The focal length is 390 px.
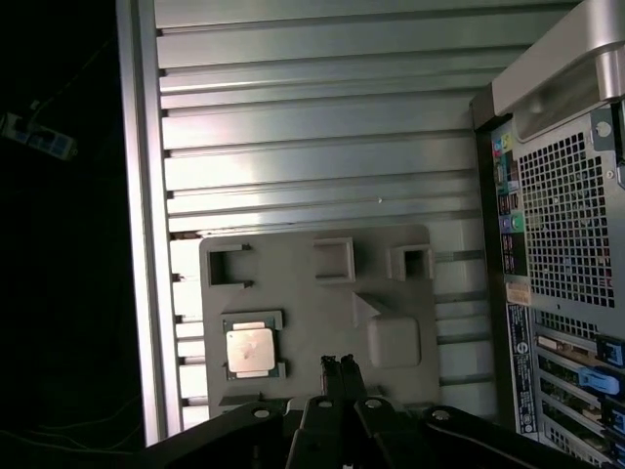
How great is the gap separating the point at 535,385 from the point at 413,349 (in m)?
0.20

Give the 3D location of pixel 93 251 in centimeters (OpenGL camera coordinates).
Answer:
(-67.1, -3.0, -118.6)

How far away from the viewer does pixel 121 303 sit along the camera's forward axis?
1.19m

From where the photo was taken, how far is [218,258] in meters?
0.35

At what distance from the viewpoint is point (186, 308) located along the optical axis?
14.57 inches

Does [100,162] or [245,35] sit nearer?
[245,35]

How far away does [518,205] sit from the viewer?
32.1 centimetres

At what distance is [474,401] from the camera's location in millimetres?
367

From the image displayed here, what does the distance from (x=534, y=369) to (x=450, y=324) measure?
0.269ft

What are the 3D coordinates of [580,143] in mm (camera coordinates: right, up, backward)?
(173, 63, -244)

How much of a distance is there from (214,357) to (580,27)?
365mm

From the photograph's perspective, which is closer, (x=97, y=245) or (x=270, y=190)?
(x=270, y=190)

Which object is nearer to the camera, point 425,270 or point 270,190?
point 425,270

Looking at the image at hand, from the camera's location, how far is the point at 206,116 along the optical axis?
374 millimetres

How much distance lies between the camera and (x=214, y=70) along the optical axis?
1.228ft

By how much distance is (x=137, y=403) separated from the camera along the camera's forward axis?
1.19 meters

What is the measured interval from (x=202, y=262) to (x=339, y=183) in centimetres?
15.0
